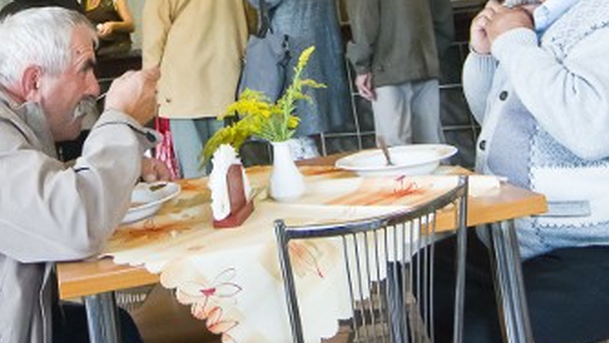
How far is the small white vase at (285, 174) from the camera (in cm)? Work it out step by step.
Edges: (279, 141), (290, 200)
Physical size ≈ 13.6 cm
Size in pixels = sqrt((290 - 279)^2 + (200 - 141)^2) = 60 px
Focal length ≈ 1030 px
Depth = focal length * physical size / size in pixels = 1030 * 13.6 / 60 = 233.5 cm
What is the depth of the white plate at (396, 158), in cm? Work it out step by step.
Edges: (335, 162), (452, 158)
Physical size ≈ 28.5 cm
Size in pixels = sqrt((452 - 335)^2 + (162 - 158)^2) = 117 px
Depth = focal length * physical size / size in pixels = 1030 * 28.5 / 117 = 250.9 cm
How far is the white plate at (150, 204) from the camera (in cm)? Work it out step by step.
Edges: (126, 223), (174, 182)
Physical size ≈ 14.7 cm
Size in pixels = sqrt((174 - 126)^2 + (223 - 182)^2) = 63 px
Depth = focal length * physical size / size in pixels = 1030 * 14.7 / 63 = 240.3 cm
